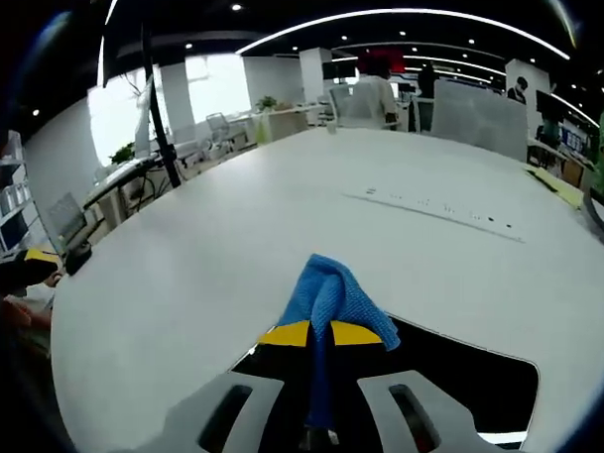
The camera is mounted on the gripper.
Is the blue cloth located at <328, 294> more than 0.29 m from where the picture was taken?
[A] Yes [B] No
B
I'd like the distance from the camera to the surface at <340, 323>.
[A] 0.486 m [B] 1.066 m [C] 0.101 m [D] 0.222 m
C
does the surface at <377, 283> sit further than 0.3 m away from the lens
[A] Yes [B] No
B
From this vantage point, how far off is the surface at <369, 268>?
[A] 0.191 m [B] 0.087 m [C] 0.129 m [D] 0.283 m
A
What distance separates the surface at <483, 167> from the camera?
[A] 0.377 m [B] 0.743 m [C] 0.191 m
A
